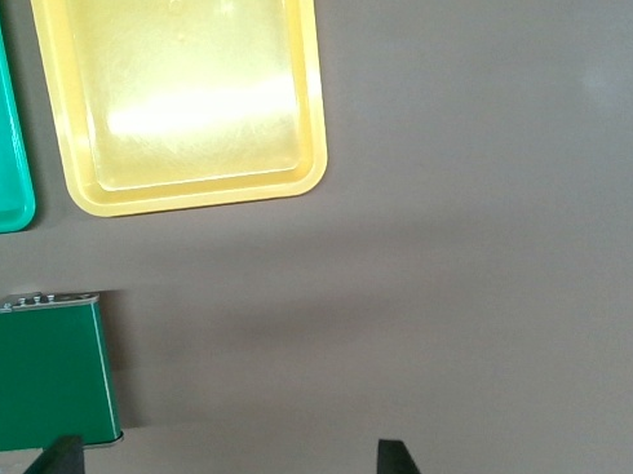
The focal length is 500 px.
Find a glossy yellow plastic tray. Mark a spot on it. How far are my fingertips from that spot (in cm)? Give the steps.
Where the fingertips would meet: pixel (235, 451), depth ≈ 16.4 cm
Glossy yellow plastic tray: pixel (182, 60), depth ≈ 50.5 cm
Forward = object depth - fingertip depth = 50.5 - 16.4 = 34.1 cm
Right of the fingertips ≈ -7.6 cm
Down from the fingertips ≈ -27.3 cm
Straight-line distance = √(forward² + right² + down²) = √(34.1² + (-7.6)² + (-27.3)²) = 44.3 cm
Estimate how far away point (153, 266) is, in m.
0.551
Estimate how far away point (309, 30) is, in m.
0.475
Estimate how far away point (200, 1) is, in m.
0.493
